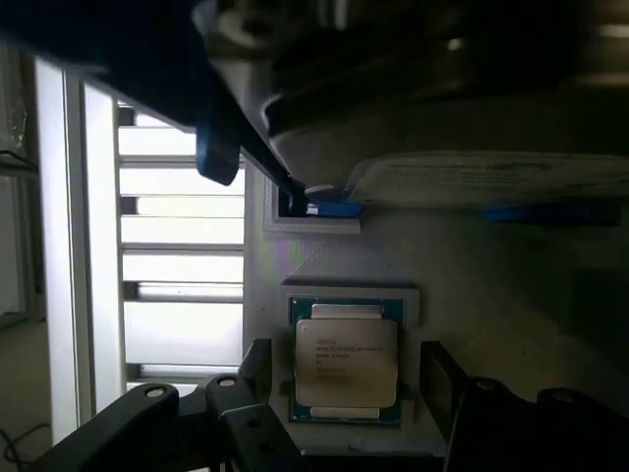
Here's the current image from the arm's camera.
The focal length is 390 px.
From where the picture was taken, the spot at column 605, row 206 is about 0.13 meters away.
From the viewpoint of this photo, the spot at column 511, row 242 is 0.17 meters away.
Of the pair the spot at column 181, row 445 and the spot at column 170, row 130, the one farther out is the spot at column 170, row 130.
The distance between the lens and the spot at column 149, row 242 is 0.18 meters.
The spot at column 136, row 262 appears at a camera distance of 0.18 meters.
The depth of the spot at column 187, row 351 is 0.18 meters.
The spot at column 170, row 130 and the spot at column 511, row 242 are 0.16 meters apart.
